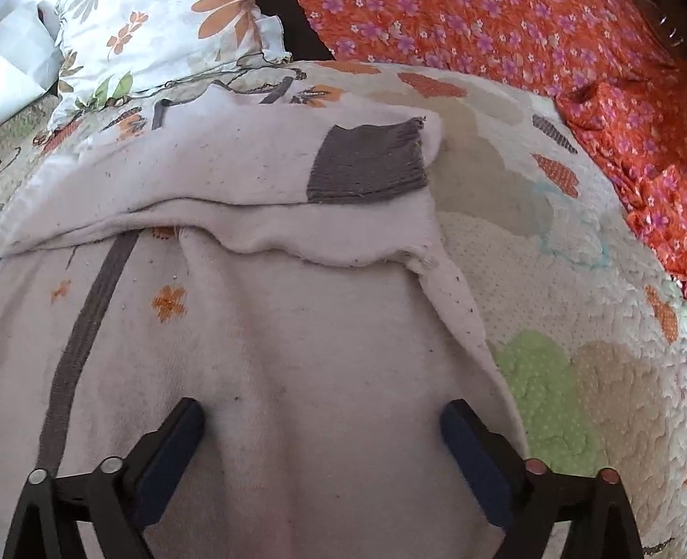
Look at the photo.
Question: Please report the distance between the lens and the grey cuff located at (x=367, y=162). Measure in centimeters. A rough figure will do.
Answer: 17 cm

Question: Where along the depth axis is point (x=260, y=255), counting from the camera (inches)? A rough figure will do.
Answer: 6 in

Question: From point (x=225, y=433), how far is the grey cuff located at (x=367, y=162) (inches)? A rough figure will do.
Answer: 6 in

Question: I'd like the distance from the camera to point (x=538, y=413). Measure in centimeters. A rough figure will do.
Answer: 11 cm

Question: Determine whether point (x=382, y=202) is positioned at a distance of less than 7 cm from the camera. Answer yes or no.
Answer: no

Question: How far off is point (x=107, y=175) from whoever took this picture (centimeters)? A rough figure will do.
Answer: 18 cm

